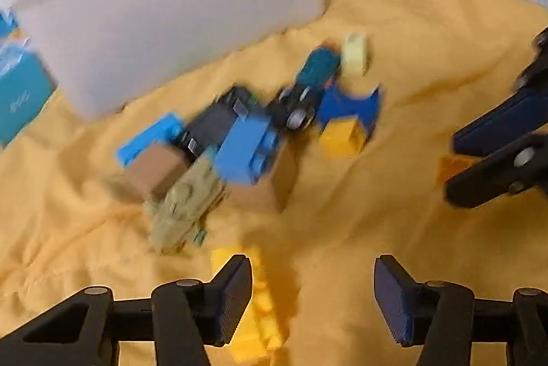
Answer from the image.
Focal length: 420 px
Question: If the arm was aimed at the yellow brick seen at [345, 137] but stopped at the tan block seen at [158, 167], on which side of its target did it miss, left or right?
Answer: left

Question: Which half of the photo, right or left, would you crop off to keep the part of the wrinkled yellow cloth seen at [31, 223]?
Answer: right

